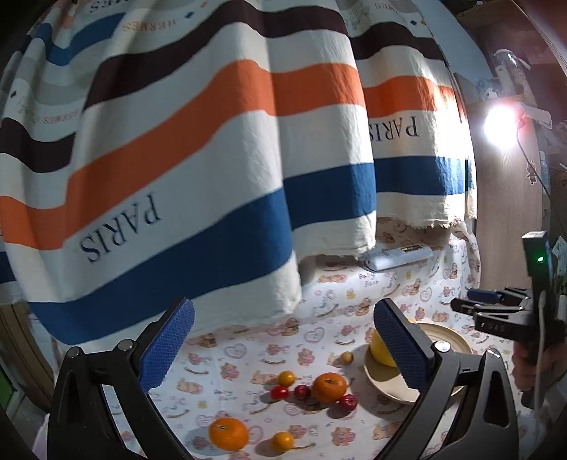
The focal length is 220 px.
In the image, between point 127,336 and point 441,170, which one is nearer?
point 127,336

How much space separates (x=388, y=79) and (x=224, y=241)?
36.8 centimetres

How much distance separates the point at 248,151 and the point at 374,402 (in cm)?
35.1

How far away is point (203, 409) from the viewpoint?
0.771ft

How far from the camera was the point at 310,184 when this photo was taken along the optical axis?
0.259 metres

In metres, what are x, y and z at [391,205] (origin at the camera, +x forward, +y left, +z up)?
(0.367, -0.203, 0.057)

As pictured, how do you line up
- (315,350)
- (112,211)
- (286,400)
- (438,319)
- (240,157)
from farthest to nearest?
(438,319) > (315,350) > (286,400) > (112,211) > (240,157)

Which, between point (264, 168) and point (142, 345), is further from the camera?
point (264, 168)

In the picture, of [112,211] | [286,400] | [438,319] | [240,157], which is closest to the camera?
[240,157]

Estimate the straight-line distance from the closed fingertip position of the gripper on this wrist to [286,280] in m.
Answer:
0.068

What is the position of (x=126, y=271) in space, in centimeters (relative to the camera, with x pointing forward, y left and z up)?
(21.0, 18.7, -4.3)

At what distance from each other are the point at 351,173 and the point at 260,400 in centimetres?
34.3

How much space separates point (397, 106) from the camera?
0.905 ft

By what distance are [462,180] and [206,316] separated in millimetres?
460

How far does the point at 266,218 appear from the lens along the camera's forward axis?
18.6cm

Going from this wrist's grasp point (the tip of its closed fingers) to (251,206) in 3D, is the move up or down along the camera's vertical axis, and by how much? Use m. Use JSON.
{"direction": "up", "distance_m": 0.060}

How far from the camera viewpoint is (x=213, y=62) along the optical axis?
0.552 feet

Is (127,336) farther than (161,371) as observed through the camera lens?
Yes

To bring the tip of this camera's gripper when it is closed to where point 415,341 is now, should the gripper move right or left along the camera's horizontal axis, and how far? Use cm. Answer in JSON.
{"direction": "right", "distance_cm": 5.2}

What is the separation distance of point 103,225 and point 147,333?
0.681ft

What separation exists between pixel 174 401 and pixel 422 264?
1.690ft

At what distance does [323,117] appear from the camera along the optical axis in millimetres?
231

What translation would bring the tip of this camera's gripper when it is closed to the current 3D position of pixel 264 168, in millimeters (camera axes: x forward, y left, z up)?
(52, 15, 94)

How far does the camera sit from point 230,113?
0.559 feet

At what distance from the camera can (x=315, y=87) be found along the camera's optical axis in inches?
8.67

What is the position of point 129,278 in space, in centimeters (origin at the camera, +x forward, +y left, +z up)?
(21.0, 18.2, -5.1)

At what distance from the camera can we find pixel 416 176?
291 mm
